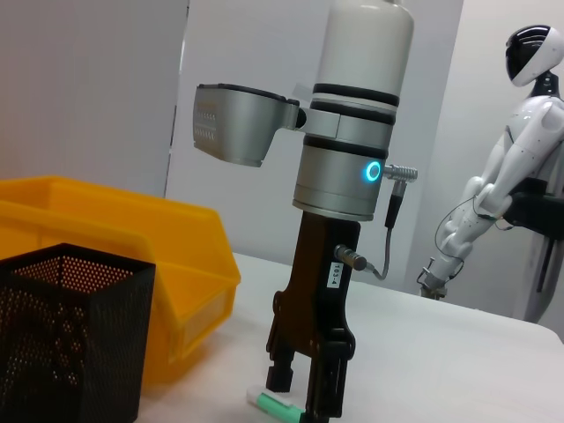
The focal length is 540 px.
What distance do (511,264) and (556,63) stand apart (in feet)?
2.992

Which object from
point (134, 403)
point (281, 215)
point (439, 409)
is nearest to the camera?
point (134, 403)

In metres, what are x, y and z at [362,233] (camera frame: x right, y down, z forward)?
(0.133, 0.031, 0.821)

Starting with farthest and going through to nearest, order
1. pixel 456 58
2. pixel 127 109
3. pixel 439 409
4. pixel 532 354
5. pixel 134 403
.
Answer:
1. pixel 456 58
2. pixel 127 109
3. pixel 532 354
4. pixel 439 409
5. pixel 134 403

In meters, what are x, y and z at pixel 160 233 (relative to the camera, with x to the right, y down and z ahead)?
(-0.110, 0.019, 0.514)

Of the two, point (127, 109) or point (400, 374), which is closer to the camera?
point (400, 374)

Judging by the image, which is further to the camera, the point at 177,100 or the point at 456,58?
the point at 456,58

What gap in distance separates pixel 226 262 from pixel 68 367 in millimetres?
224

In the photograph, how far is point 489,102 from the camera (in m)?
2.330

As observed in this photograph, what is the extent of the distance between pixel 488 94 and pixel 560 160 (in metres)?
0.611

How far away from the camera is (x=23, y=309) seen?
29.6 cm

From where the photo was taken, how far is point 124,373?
337 mm

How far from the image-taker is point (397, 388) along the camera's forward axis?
1.557 ft

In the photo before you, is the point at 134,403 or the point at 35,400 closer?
the point at 35,400

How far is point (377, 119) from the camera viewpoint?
1.001 ft

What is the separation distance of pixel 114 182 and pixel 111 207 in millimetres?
219

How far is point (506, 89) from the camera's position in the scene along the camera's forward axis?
230.7 centimetres

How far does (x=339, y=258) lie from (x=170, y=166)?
1.924 feet

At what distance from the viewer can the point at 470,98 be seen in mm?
2345

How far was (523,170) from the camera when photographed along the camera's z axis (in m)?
1.783

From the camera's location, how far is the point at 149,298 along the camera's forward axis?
34.7 cm

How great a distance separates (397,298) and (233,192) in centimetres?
29.8

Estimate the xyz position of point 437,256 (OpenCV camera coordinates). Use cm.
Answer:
(61.7, 16.2, 206.0)
